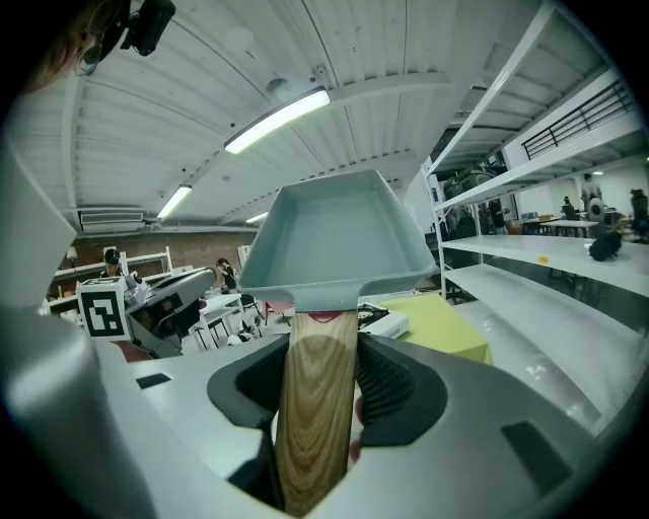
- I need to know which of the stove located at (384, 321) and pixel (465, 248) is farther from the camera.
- Pixel (465, 248).
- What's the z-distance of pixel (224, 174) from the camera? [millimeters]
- 2280 millimeters.
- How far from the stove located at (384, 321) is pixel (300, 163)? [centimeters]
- 300.7 centimeters.
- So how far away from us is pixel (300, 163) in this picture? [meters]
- 2.651 meters.
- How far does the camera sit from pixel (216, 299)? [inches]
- 87.9 inches.
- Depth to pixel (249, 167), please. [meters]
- 2.329 meters.
